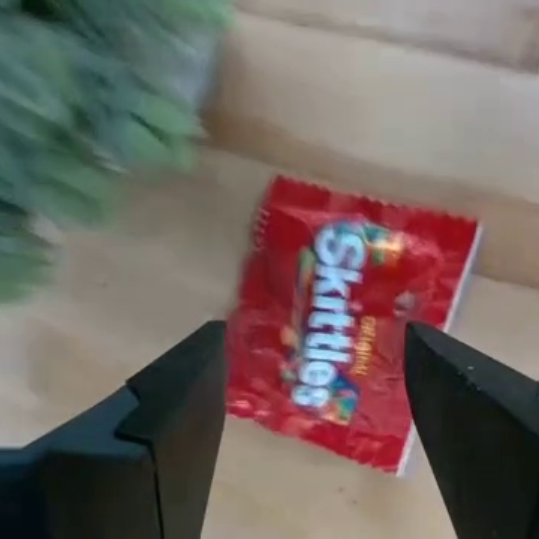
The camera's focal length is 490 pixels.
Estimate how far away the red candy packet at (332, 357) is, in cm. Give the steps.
True size: about 8.1 cm
Endpoints: (310, 442), (374, 201)
Size in the image = sqrt((374 - 310)^2 + (442 - 201)^2) = 249 px
Distance = focal length * true size / size in the image = 490 * 8.1 / 249 = 15.9 cm
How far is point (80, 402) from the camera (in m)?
0.207
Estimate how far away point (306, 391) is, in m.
0.159
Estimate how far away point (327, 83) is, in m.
0.152
